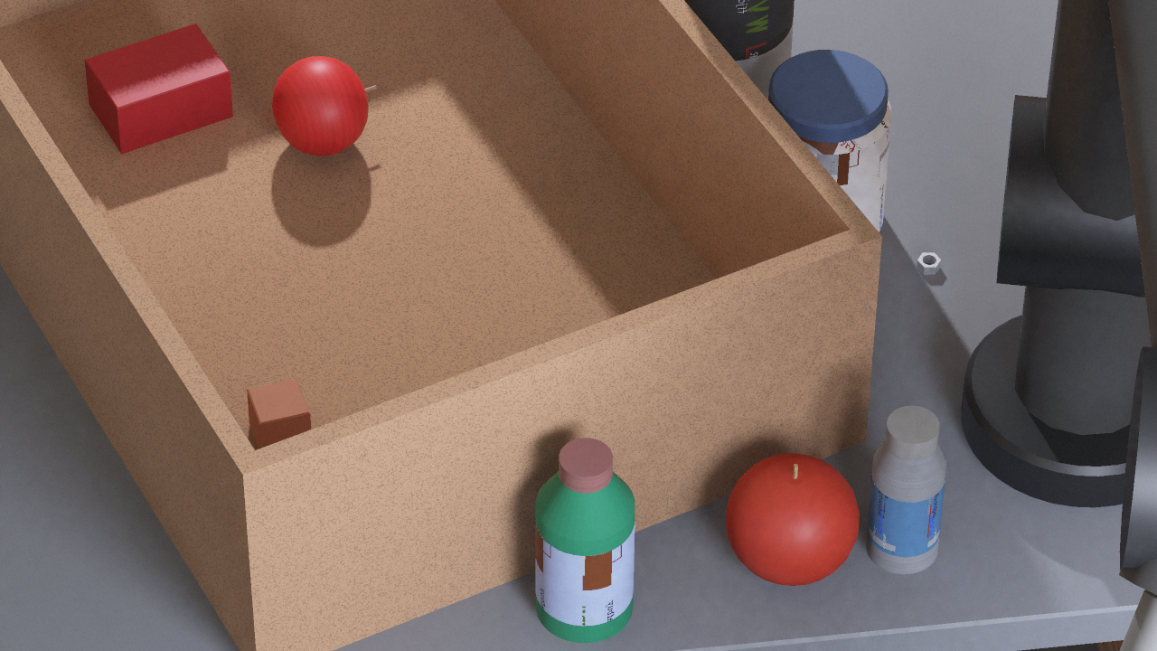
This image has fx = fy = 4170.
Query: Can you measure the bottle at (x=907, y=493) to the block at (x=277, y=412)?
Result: Approximately 0.38 m
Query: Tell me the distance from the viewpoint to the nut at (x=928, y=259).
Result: Approximately 2.60 m
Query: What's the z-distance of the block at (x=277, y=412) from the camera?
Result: Approximately 2.46 m
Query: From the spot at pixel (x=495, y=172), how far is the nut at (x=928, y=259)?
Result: Approximately 0.28 m
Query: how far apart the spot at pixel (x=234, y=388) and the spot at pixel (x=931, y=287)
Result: Approximately 0.44 m
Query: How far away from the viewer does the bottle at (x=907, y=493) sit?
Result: Approximately 2.37 m
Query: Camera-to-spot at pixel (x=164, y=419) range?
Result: Approximately 2.35 m
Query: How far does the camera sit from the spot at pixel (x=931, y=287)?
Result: Approximately 2.59 m
